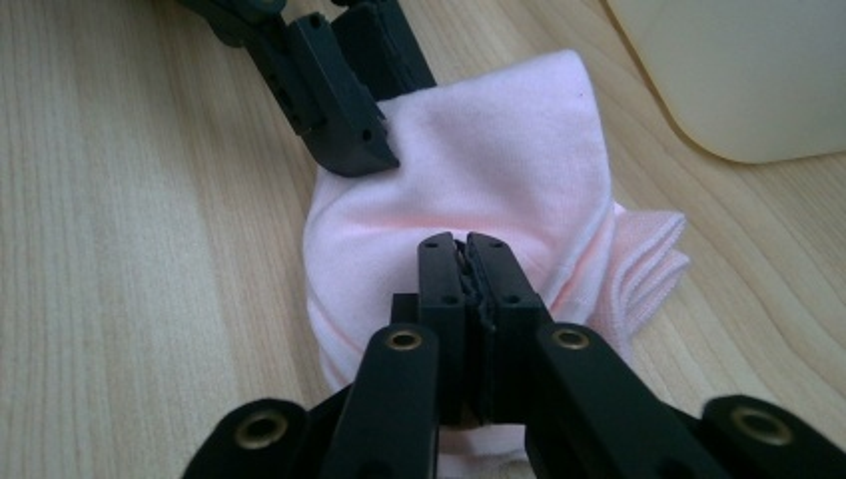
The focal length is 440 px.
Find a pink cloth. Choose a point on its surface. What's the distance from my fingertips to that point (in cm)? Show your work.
Where the fingertips would meet: pixel (456, 264), depth ≈ 11.2 cm
Pink cloth: pixel (497, 144), depth ≈ 9.6 cm
Ahead = object depth − fingertip depth = 9.6 − 11.2 = -1.6 cm
Right of the fingertips ≈ 0.8 cm
Down from the fingertips ≈ -2.7 cm
Straight-line distance = √(ahead² + right² + down²) = √((-1.6)² + 0.8² + (-2.7)²) = 3.2 cm
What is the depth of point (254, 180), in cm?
12.8
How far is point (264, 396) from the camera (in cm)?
10.3
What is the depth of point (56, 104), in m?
0.13
